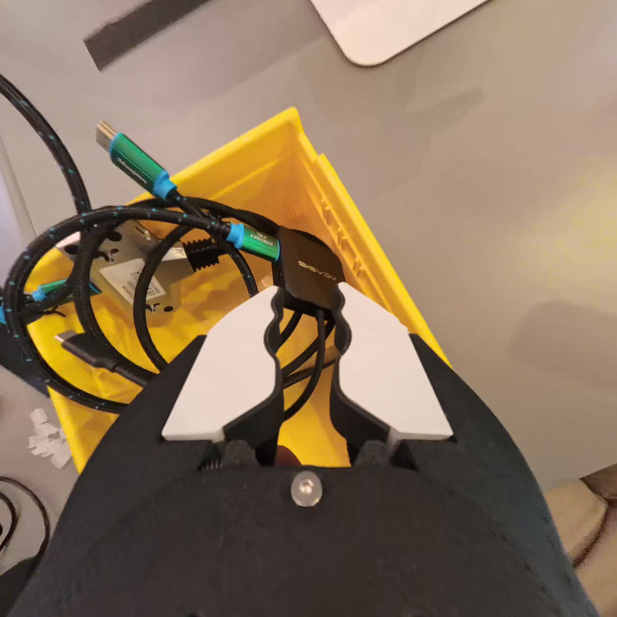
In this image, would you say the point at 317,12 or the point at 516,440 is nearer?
the point at 516,440

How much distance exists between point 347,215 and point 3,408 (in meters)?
0.424

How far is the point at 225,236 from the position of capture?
0.147 metres

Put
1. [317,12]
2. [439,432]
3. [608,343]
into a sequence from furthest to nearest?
[317,12], [608,343], [439,432]

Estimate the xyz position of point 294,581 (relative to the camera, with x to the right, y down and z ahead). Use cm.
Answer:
(-0.2, 4.1, 3.9)

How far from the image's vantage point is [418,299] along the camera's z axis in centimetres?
23.5

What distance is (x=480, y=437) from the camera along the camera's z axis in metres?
0.061

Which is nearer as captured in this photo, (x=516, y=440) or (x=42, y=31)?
(x=516, y=440)

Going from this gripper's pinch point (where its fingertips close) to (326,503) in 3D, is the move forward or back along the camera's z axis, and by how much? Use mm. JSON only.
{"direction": "back", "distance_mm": 96}

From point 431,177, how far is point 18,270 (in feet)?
0.973

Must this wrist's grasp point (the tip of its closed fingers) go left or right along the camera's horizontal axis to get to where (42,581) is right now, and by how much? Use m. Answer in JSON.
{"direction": "left", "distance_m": 0.043}

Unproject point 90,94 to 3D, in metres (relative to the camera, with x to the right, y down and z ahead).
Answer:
(-0.249, -0.245, 0.296)

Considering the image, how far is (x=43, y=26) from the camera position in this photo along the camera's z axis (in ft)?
1.023

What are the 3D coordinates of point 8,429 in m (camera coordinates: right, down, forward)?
(-0.334, 0.135, 0.287)

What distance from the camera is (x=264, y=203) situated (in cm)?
20.5

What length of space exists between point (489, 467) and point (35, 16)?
0.596 m

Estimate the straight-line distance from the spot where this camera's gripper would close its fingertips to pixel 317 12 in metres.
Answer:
0.324

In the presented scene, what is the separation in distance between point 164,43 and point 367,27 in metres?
0.223

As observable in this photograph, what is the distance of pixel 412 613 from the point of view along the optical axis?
0.036 meters

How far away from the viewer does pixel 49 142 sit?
4.61 inches

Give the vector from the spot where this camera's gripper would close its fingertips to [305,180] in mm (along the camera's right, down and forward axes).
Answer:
(-3, -82, 44)

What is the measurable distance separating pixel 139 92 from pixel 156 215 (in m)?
0.271

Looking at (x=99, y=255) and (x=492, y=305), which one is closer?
(x=99, y=255)

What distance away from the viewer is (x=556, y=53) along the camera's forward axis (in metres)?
0.236

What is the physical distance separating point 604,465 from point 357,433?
0.909ft

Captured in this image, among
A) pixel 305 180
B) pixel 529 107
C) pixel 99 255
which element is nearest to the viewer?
pixel 99 255

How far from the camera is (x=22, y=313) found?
13.0cm
